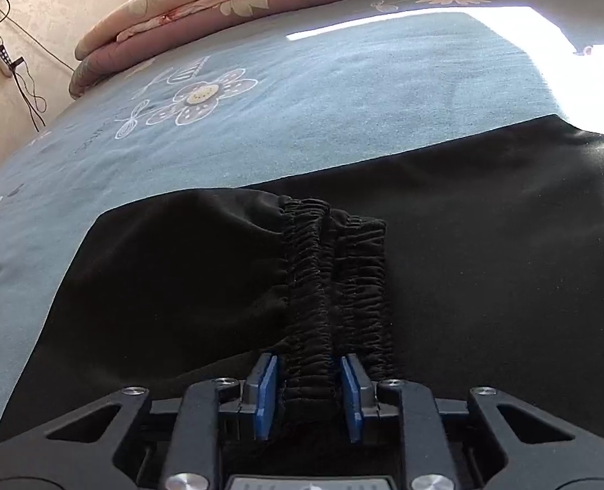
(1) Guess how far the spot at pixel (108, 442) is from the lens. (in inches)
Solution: It's about 2.6 in away.
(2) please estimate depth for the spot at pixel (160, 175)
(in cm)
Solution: The depth is 41.5 cm.
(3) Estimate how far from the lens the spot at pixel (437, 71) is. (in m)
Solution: 0.397 m from the camera.
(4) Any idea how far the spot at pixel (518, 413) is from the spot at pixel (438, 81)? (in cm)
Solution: Close to 37.6 cm.
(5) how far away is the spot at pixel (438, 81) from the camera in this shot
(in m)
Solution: Approximately 0.381 m.
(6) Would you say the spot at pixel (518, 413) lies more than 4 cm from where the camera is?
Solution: yes
